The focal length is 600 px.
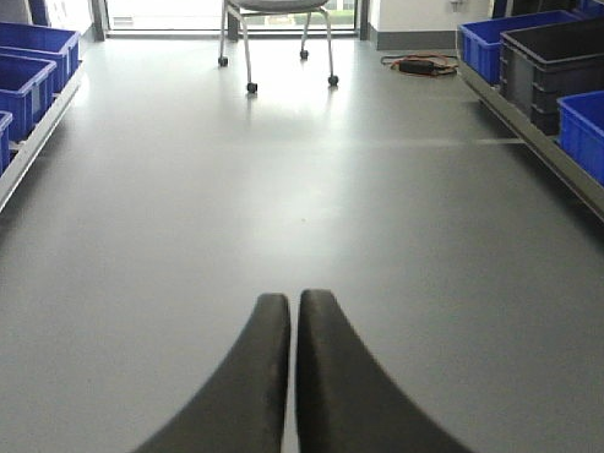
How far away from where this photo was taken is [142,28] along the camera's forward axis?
152.20 inches

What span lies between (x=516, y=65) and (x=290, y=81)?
1269 millimetres

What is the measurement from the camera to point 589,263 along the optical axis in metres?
1.727

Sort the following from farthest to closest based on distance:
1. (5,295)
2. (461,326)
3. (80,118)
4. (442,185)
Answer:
(80,118)
(442,185)
(5,295)
(461,326)

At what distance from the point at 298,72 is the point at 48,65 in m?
1.403

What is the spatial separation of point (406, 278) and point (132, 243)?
0.827m

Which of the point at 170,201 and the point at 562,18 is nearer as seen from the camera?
the point at 170,201

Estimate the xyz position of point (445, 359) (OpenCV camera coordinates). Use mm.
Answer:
(330, 305, 1431)

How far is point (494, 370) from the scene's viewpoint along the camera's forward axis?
1402 mm

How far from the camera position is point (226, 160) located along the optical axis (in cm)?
232.4

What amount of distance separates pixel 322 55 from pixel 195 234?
1.893 meters

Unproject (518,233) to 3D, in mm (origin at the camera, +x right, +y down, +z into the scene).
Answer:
(659, 19, 1863)

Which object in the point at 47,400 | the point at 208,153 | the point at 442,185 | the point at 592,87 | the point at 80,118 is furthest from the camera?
the point at 80,118

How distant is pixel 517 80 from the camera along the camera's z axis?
2.130m

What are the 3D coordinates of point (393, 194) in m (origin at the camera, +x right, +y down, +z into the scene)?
(0.317, -0.112, 2.089)

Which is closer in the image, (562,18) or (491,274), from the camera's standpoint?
(491,274)

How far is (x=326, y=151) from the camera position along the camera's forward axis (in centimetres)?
237.7

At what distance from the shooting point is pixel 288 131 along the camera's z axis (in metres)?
2.545

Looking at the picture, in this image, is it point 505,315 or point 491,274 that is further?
point 491,274

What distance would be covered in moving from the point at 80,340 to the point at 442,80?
2.263m

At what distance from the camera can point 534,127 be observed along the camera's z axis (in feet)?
6.713

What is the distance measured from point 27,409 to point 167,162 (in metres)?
1.180

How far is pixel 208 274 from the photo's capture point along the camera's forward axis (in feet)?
5.631
